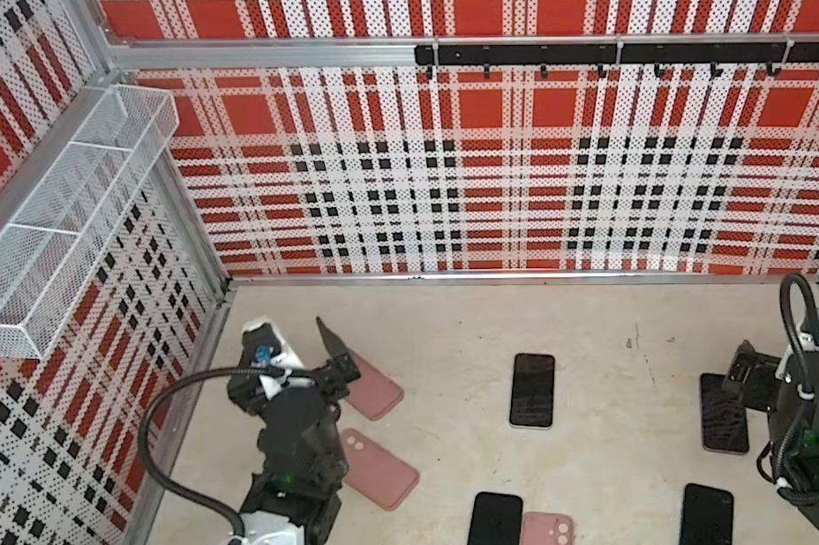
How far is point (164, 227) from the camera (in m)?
1.105
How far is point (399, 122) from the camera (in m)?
1.029
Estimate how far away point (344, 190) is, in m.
1.138
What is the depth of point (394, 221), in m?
1.196
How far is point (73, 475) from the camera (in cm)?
86.0
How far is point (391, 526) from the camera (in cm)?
92.3
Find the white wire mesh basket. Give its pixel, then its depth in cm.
(28, 284), 71.1 cm
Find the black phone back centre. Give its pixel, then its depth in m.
(532, 377), 1.069 m
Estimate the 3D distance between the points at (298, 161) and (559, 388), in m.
0.575
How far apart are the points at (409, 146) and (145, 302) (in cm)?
49.3
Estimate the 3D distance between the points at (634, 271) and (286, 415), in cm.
84.1
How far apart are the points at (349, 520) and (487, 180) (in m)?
0.604
